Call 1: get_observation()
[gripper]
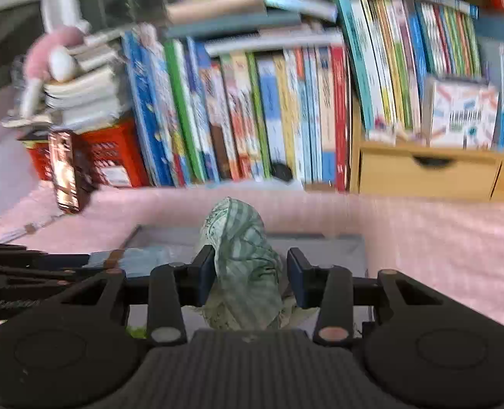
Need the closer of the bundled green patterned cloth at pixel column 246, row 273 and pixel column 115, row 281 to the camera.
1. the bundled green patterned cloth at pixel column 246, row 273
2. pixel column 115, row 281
2

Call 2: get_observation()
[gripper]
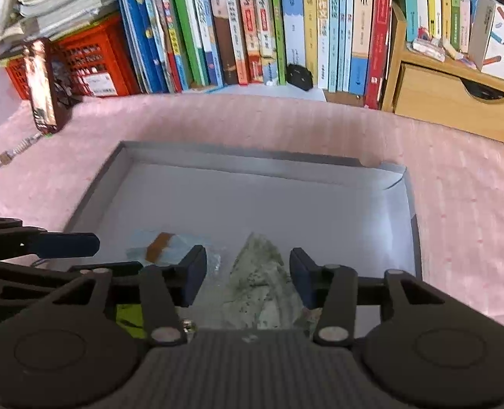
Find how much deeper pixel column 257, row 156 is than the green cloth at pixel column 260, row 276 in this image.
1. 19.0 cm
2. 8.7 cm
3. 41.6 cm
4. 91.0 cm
2

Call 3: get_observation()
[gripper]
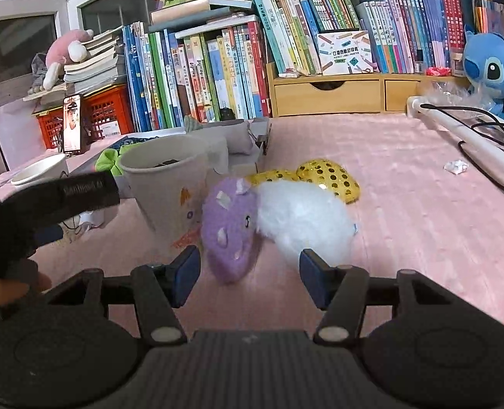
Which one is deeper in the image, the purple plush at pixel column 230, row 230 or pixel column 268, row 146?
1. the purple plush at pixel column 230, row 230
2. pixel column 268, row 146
2

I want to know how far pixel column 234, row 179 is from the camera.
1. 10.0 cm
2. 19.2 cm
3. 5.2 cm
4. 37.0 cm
2

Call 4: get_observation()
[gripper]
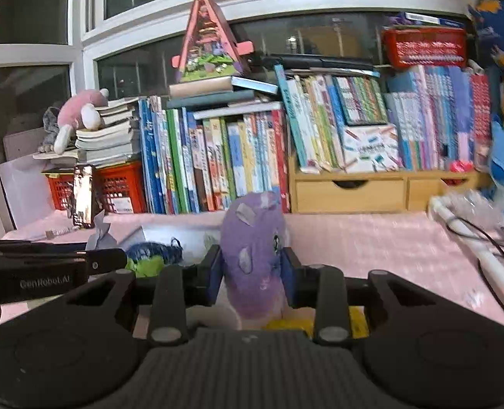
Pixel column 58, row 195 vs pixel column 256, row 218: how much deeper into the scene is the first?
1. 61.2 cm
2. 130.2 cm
1

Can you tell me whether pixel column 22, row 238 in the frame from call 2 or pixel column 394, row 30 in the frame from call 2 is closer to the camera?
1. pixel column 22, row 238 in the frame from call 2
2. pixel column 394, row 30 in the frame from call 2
1

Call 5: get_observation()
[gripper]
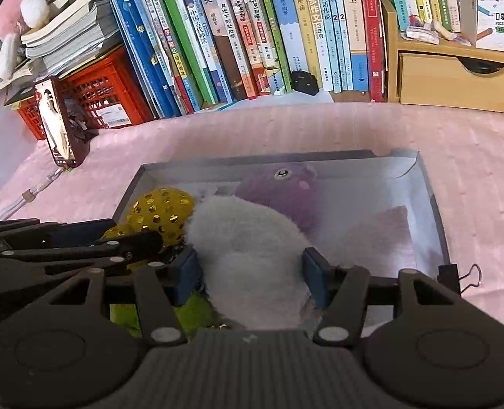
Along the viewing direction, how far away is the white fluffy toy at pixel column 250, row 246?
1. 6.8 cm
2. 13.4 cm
2

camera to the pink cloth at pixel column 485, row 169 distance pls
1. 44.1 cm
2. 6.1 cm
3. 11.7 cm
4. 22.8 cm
4

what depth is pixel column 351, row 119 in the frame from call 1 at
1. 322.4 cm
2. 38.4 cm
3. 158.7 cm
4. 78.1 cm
2

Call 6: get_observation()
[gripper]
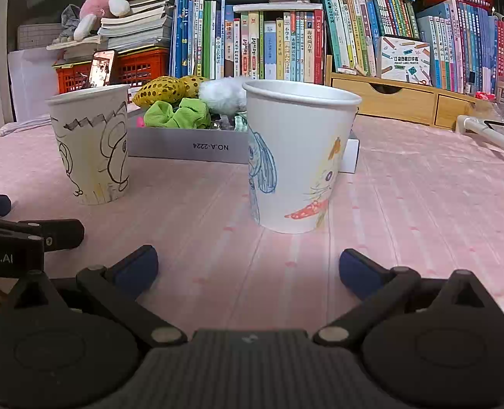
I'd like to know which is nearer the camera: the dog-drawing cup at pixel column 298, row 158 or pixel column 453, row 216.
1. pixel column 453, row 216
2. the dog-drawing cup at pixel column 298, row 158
2

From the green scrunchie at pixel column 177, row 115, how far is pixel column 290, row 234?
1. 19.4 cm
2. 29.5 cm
1

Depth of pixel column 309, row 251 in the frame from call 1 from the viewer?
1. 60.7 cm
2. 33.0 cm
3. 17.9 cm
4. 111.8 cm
2

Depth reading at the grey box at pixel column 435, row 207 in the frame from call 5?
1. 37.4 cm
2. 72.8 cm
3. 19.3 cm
3

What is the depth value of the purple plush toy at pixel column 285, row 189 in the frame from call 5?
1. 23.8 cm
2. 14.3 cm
1

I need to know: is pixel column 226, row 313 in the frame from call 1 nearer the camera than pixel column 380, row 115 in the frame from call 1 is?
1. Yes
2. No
1

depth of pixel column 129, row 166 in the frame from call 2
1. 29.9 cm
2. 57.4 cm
1

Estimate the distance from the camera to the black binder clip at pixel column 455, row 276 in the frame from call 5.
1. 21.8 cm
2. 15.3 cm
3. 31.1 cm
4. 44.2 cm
2

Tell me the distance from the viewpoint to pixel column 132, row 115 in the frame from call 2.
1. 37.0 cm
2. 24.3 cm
1

